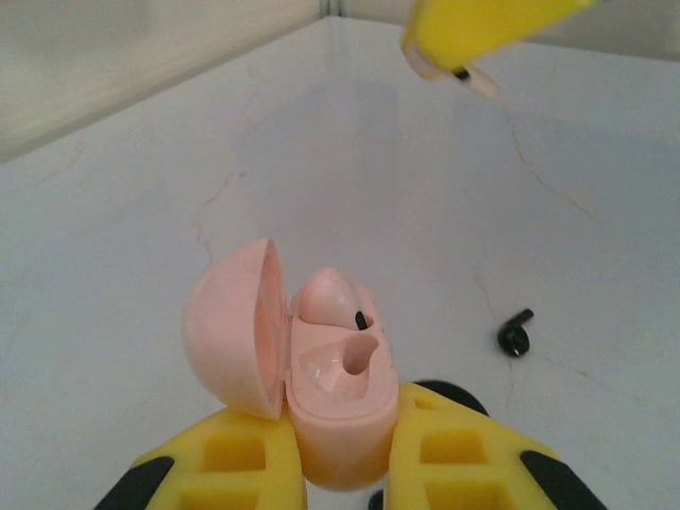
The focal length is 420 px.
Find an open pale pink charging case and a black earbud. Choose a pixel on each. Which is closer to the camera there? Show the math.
Open pale pink charging case: pixel (342, 409), depth ≈ 6.8 cm
Black earbud: pixel (515, 336), depth ≈ 21.1 cm
Comparison: 6.8 < 21.1
Answer: open pale pink charging case
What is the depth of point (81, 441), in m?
0.20
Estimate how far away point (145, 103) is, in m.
0.48
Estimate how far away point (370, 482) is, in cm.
7.4
